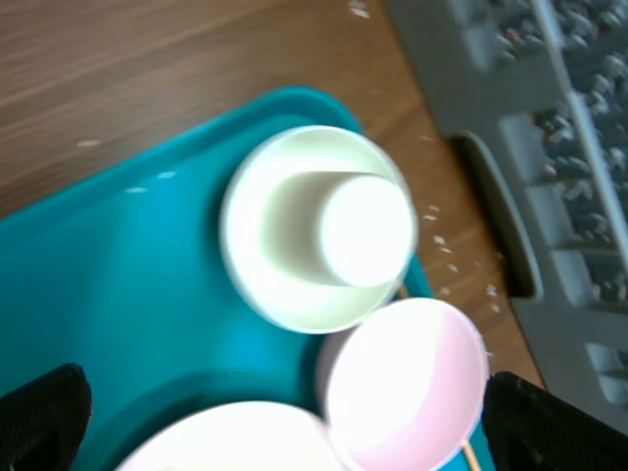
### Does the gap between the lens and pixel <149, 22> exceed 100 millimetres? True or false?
True

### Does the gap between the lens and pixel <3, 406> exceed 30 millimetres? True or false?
True

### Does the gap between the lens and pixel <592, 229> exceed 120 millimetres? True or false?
True

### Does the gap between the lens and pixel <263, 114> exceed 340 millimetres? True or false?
False

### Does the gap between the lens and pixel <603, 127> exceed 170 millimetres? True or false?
True

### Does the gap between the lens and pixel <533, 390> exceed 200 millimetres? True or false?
False

